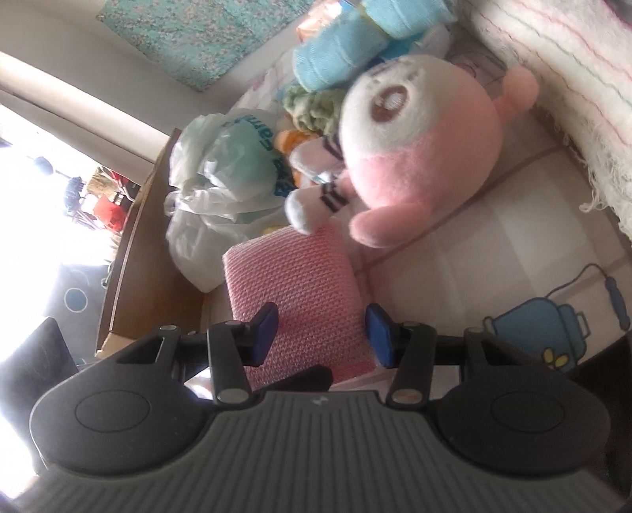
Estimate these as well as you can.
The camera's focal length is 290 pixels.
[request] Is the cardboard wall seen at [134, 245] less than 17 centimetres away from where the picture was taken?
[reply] no
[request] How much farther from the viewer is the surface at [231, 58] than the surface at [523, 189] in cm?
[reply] 149.7 centimetres
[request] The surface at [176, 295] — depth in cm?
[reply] 34.0 centimetres
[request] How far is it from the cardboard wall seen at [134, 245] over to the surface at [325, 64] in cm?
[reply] 30.4 centimetres
